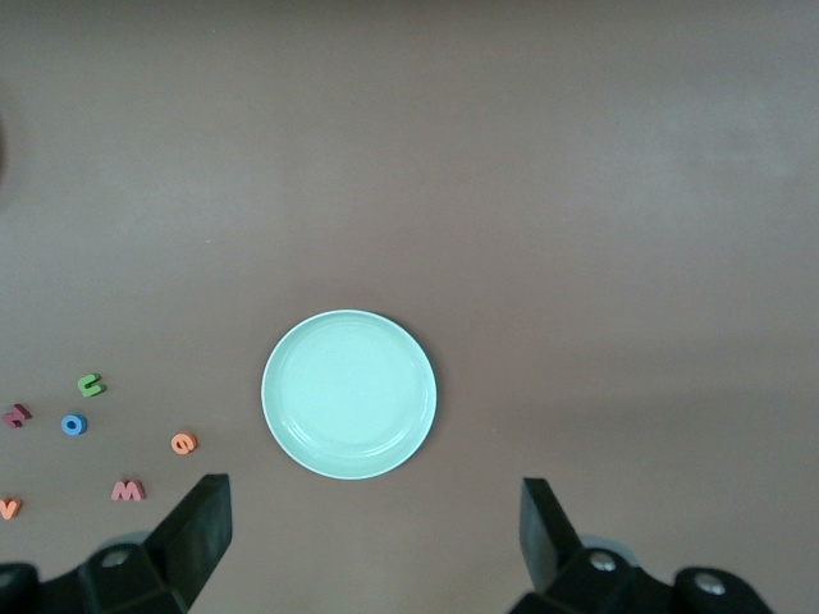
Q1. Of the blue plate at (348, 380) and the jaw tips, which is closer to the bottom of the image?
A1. the jaw tips

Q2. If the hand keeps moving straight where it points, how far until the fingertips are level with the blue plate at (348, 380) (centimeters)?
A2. around 41.0 cm

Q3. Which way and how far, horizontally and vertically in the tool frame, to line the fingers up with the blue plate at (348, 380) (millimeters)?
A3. 60 mm to the left; 72 mm down

